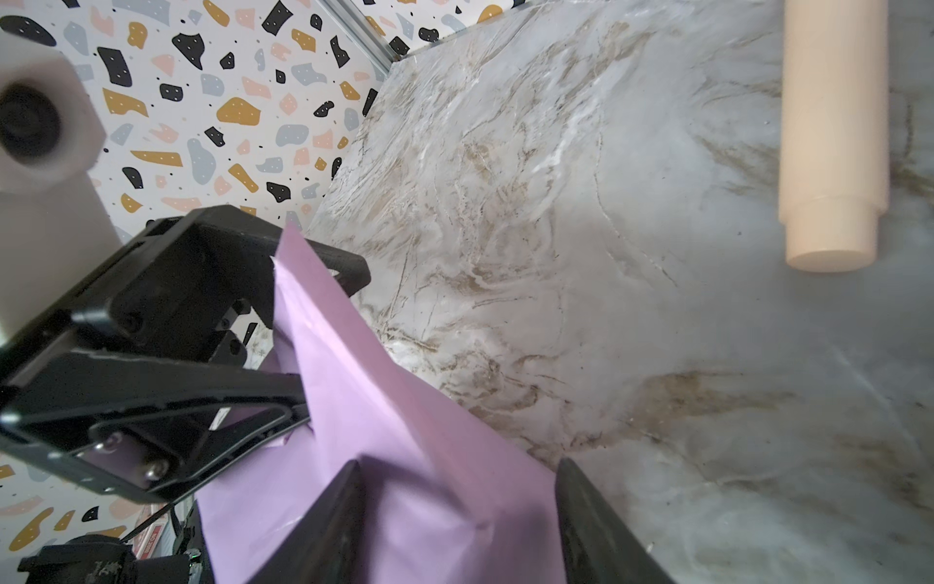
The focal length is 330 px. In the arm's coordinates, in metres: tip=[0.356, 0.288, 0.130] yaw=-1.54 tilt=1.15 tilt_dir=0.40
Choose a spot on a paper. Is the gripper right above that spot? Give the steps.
Paper: at (462, 514)
Going straight down, the gripper lands at: (456, 475)
Error right in the image ~ 0.011 m
Error up in the image ~ -0.008 m
Image right, in the arm's axes = (cos(yaw), sin(yaw)) = (cos(-1.54), sin(-1.54)) = (0.031, -1.000)
Image up, in the arm's axes = (-sin(yaw), cos(yaw)) = (1.000, 0.031)
Move = error right * image right + error up * image up = 0.011 * (0.031, -1.000) + (-0.008) * (1.000, 0.031) = (-0.008, -0.011) m
New position = tip + move = (0.356, 0.288) + (-0.008, -0.011) = (0.348, 0.277) m
Length of the move = sqrt((-0.008)**2 + (-0.011)**2) = 0.014 m
Lined up (within 0.02 m)? 0.014 < 0.02, so yes
